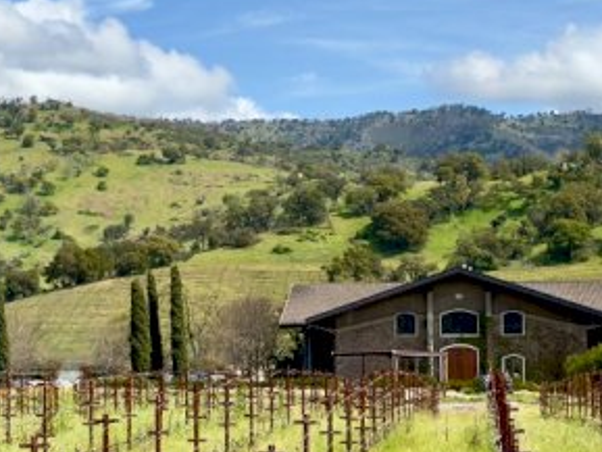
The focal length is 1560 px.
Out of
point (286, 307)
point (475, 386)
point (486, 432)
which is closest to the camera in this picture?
point (486, 432)

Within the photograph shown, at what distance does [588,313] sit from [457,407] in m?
15.0

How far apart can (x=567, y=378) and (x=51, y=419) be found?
83.0ft

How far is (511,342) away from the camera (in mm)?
67660

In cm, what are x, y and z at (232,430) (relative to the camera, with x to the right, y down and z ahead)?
(-171, 509, 3869)

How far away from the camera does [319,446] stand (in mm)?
32887

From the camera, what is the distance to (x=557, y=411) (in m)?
49.1

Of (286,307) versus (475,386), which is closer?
(475,386)

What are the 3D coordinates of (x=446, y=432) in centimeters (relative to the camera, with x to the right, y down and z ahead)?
(329, 465, 3501)

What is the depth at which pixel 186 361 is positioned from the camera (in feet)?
233

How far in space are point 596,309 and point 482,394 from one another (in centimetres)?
779

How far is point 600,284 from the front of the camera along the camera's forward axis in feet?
243

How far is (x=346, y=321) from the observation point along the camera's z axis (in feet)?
225

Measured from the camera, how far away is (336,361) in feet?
223

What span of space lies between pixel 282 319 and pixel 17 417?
30.1m

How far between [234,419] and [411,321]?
85.5ft

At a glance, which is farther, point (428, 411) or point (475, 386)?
point (475, 386)

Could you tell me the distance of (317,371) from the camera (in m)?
69.1

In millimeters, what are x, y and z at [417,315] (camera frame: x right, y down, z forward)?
(5109, 3925, 68122)

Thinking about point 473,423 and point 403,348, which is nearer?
point 473,423

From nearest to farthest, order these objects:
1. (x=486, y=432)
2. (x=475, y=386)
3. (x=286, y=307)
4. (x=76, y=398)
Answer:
(x=486, y=432) < (x=76, y=398) < (x=475, y=386) < (x=286, y=307)

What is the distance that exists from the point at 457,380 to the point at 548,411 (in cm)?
1785

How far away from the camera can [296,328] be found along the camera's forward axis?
2928 inches
